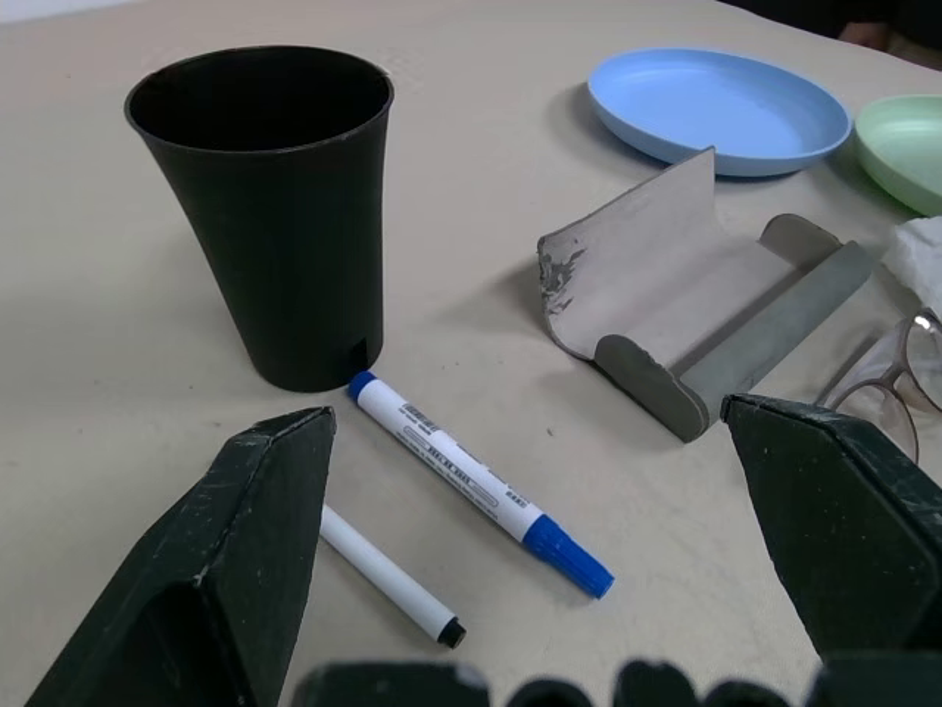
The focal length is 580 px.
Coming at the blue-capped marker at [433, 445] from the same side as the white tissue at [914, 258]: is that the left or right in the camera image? Right
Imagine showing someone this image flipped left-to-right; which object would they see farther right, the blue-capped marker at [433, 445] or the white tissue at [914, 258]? The blue-capped marker
